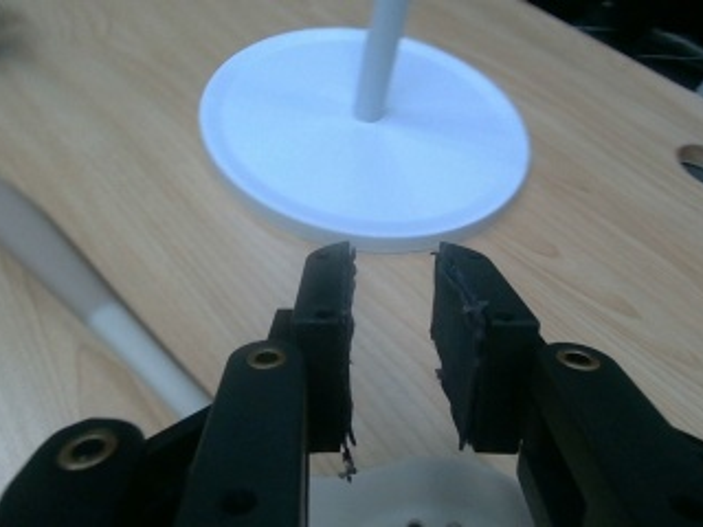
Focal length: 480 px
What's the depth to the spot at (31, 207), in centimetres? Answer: Its depth is about 24.1 cm.
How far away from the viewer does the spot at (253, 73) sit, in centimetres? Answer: Roughly 31.8 cm from the viewpoint.
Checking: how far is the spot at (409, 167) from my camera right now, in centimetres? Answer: I'd estimate 28.1 cm.
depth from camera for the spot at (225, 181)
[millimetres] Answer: Somewhere near 270 mm.
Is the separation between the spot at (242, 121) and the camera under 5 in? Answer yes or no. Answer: no
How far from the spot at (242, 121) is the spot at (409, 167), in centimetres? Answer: About 10.4 cm, straight-line.
